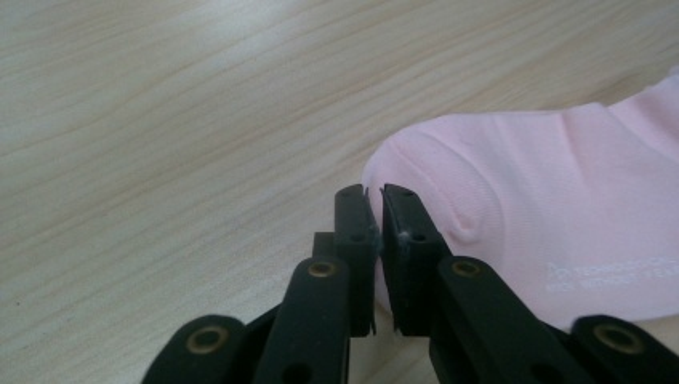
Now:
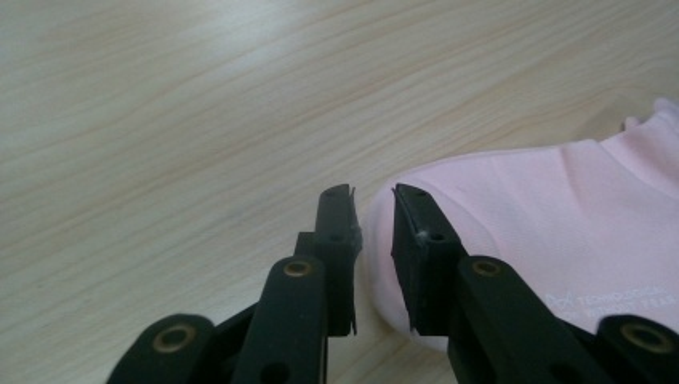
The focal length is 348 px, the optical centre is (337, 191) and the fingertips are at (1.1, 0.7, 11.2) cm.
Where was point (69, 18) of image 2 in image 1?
[46, 5]
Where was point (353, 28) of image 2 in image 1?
[355, 12]
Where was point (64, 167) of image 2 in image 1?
[43, 170]
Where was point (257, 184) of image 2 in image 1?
[253, 186]
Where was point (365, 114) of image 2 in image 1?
[371, 106]
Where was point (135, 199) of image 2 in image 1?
[120, 205]
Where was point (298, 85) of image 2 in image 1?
[297, 76]
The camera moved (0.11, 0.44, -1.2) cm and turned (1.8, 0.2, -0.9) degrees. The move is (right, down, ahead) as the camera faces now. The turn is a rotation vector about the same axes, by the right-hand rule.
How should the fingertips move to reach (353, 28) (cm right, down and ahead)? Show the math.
Same point in image 1: (355, 12)
Lens distortion: small
Without the rotation = (355, 12) rotated by (-1.8, -0.2, 0.9) degrees = (356, 26)
Parallax in x = 356 − 353 = 3 px, too small to triangulate
Depth ≈ 18.1 cm
Right of the camera = (x − centre x) × depth / focal length = (353 − 337) × 18.1 / 348 = 0.8 cm
Down from the camera = (y − centre y) × depth / focal length = (28 − 191) × 18.1 / 348 = -8.5 cm
Offset = (right, down, depth) − fingertips = (0.8, -8.5, 18.1) − (1.1, 0.7, 11.2) = (-0.3, -9.2, 6.9) cm
Between the fingers? no
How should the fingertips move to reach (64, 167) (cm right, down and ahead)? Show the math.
Same point in image 1: (43, 170)
Lens distortion: small
Without the rotation = (43, 170) rotated by (-1.8, -0.2, 0.9) degrees = (42, 176)
Parallax in x = 42 − 64 = -22 px
Pixels from centre = 42 − 337 = -295 px
Depth = (focal length × move right − pixels from centre × move ahead) / parallax = (348 × 0.11 − (-295) × (-1.2)) / (-22) = (38.28 − 354) / (-22) = -315.72 / (-22) = 14.4 cm
Right of the camera = (x − centre x) × depth / focal length = (64 − 337) × 14.4 / 348 = -11.3 cm
Down from the camera = (y − centre y) × depth / focal length = (167 − 191) × 14.4 / 348 = -1.0 cm
Offset = (right, down, depth) − fingertips = (-11.3, -1.0, 14.4) − (1.1, 0.7, 11.2) = (-12.4, -1.7, 3.2) cm
Between the fingers? no
